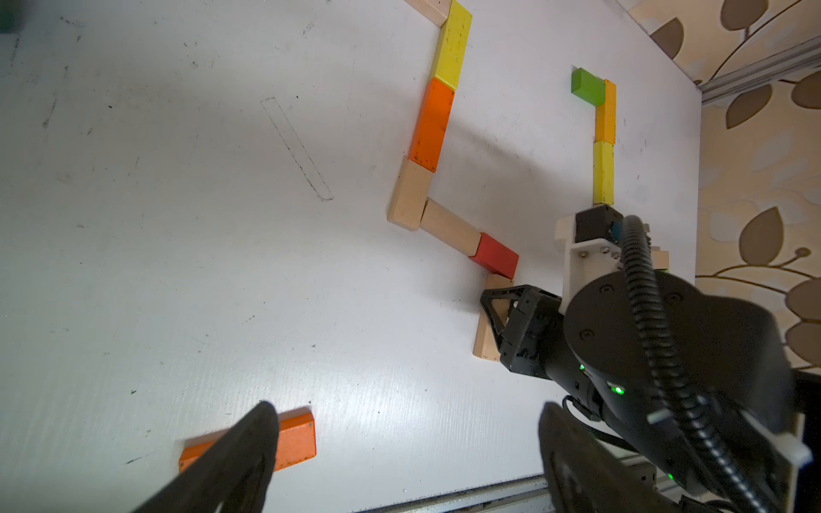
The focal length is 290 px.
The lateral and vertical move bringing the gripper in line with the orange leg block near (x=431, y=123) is 2.4 cm right and 6.9 cm up.
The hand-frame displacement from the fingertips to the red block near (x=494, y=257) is 9.7 cm right, 5.8 cm down and 22.1 cm forward.
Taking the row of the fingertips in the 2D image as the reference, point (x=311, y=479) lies below it.
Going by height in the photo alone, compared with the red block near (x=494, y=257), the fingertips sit lower.
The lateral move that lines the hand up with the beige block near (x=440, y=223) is 3.3 cm right.
